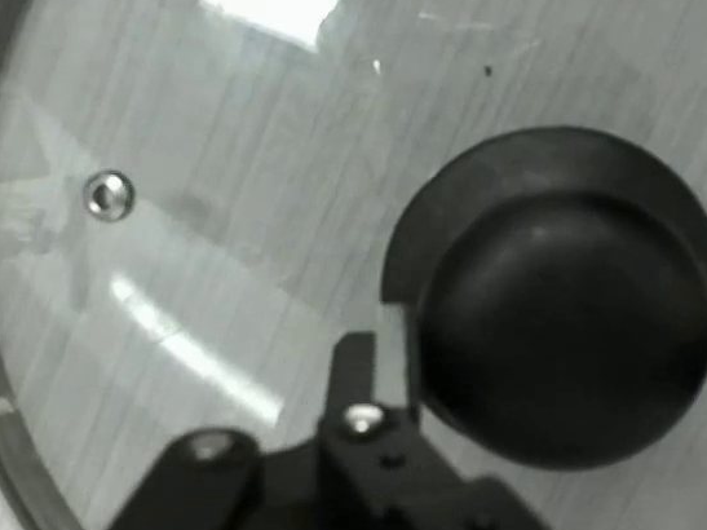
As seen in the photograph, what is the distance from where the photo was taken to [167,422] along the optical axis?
0.224 m

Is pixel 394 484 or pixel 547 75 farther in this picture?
pixel 547 75

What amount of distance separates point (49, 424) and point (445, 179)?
0.379 feet

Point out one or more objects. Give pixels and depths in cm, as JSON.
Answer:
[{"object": "knob", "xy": [566, 335], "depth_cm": 15.4}]

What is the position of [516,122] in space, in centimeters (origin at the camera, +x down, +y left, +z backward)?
(-3.0, -3.4, -19.7)

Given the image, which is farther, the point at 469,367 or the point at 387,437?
the point at 469,367

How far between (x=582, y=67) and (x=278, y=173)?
0.068 m

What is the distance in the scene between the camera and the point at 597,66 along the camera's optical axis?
0.192m

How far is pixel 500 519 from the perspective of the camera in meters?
0.097

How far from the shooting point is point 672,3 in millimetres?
187

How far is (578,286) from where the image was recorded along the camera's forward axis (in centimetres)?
15.2

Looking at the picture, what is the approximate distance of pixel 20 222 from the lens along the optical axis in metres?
0.216

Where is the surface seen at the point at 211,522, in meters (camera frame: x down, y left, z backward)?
(0.028, 0.015, -0.104)

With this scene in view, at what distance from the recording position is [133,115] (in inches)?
8.17

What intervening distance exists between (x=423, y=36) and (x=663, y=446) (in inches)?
4.12

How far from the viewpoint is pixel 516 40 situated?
0.193m

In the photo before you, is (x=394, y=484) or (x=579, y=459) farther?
(x=579, y=459)

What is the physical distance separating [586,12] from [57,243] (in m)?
0.125
